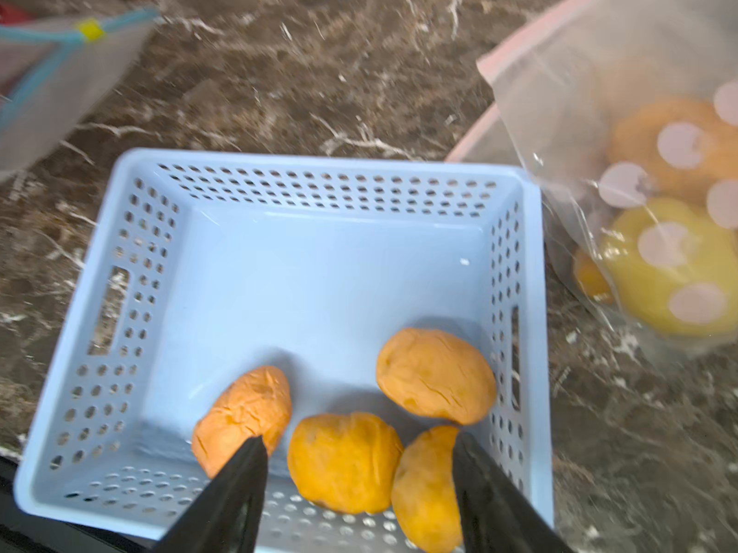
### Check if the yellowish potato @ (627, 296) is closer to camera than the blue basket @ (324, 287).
yes

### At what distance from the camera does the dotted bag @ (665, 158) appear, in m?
That's 0.182 m.

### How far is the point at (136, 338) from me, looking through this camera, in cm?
It's 26.9 cm away.

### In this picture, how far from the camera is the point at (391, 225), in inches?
Somewhere near 12.3 in.

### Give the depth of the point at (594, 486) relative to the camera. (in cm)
Its depth is about 25.3 cm.

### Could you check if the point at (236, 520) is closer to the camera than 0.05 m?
no

